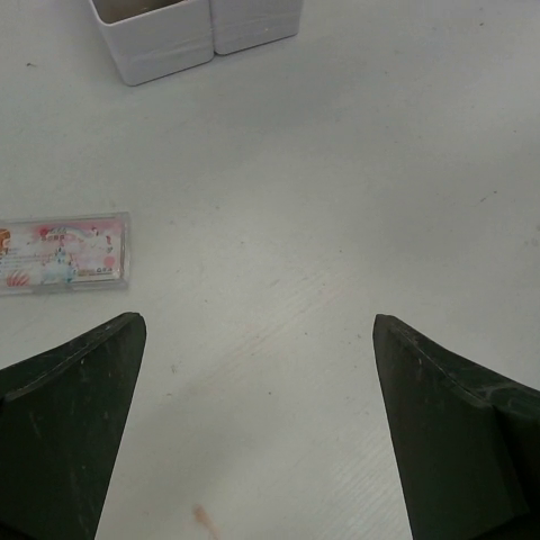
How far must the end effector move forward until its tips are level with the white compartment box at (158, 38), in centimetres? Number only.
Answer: 32
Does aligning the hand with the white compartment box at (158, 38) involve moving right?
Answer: no
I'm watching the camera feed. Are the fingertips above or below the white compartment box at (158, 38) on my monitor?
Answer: below
